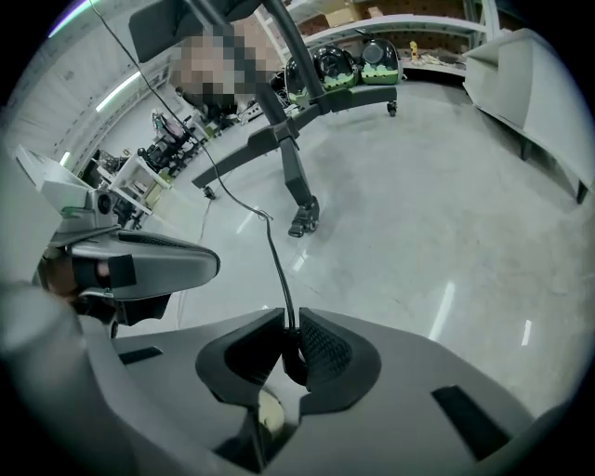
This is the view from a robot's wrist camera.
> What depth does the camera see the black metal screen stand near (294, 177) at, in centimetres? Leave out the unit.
18.8
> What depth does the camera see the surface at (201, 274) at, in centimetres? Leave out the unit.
9.5
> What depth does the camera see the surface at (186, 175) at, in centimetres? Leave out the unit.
143.6
